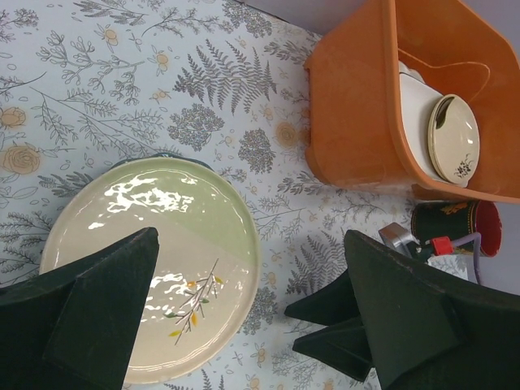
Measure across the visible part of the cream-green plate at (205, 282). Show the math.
Actual span ~ 20.7 cm
Edge pixels: (98, 179), (225, 344)
Apparent span = sqrt((225 - 98)**2 + (344 - 179)**2) = 208 px
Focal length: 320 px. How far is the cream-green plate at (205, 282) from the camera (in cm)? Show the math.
Distance = focal length * actual span / apparent span = 320 * 20.7 / 208 = 31.8 cm
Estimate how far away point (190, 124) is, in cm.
38.2
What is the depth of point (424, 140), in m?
0.527
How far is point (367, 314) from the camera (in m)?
0.121
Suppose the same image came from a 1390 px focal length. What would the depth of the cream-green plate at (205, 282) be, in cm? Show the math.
Distance = focal length * actual span / apparent span = 1390 * 20.7 / 208 = 138.3 cm
